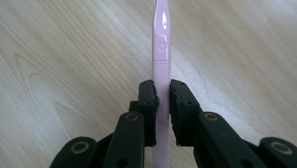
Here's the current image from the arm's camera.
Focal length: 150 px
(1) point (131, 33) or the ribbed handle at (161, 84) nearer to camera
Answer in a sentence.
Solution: From the camera's viewpoint, the closer of point (131, 33) and the ribbed handle at (161, 84) is the ribbed handle at (161, 84).
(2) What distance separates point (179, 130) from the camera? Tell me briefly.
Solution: The camera is separated from point (179, 130) by 7.7 cm.
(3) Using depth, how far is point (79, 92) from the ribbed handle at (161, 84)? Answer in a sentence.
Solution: Measured point to point, point (79, 92) and the ribbed handle at (161, 84) are 10.6 cm apart.
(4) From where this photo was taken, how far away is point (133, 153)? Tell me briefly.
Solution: Point (133, 153) sits 5.0 cm from the camera.
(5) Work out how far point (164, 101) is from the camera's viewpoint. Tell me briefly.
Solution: The range from the camera to point (164, 101) is 9.6 cm.
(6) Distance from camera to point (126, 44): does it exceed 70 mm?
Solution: yes
